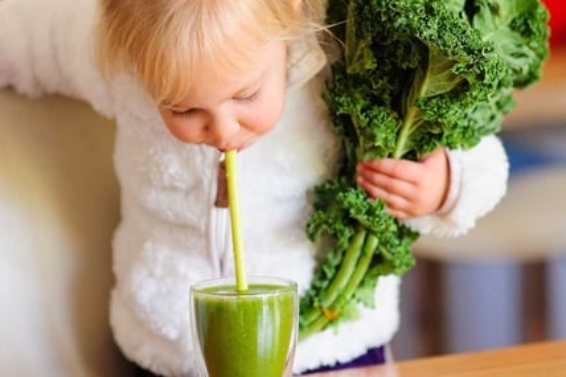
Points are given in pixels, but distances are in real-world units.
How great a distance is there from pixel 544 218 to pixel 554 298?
48 cm

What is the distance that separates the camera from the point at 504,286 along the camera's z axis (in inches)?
107

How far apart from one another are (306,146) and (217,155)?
82mm

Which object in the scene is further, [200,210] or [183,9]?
[200,210]

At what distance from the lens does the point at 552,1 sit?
2.59 m

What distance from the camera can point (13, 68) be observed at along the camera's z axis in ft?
4.12

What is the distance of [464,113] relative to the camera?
1.01 metres

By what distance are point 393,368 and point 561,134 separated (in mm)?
1626

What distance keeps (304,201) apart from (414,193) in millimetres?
144

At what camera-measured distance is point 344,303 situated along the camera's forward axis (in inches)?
45.2

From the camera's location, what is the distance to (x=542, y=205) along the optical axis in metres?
2.28

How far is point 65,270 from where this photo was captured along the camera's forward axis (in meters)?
1.28

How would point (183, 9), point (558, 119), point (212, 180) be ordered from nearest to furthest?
1. point (183, 9)
2. point (212, 180)
3. point (558, 119)

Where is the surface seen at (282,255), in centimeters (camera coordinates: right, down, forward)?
(0, 6, 119)

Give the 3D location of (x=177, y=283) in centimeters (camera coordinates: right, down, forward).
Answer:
(-9, 9, 120)

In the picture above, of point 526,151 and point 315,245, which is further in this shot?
point 526,151

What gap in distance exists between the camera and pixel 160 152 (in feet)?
3.92

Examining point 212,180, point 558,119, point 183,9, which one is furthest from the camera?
point 558,119

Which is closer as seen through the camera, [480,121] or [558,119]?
[480,121]

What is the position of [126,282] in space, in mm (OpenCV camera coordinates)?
(-146, 87, 1244)

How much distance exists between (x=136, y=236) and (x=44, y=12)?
0.23 m

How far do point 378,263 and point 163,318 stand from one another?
0.69ft

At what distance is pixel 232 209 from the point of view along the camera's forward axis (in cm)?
99
